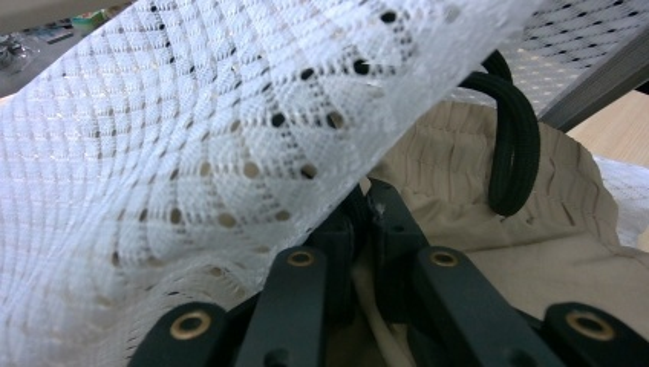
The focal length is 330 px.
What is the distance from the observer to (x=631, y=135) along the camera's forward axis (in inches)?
11.09

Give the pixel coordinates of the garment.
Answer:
(496,230)

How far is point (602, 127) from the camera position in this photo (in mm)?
288

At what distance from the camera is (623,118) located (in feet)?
0.968

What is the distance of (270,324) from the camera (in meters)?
0.056

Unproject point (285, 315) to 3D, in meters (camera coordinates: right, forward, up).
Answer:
(-0.007, 0.058, -0.023)

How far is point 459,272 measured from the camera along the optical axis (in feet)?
0.211

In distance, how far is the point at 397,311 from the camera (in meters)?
0.077

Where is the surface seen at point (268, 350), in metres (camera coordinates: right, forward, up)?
(-0.009, 0.051, -0.026)

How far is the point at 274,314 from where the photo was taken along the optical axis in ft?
0.191

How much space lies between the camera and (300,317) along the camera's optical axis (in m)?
0.058
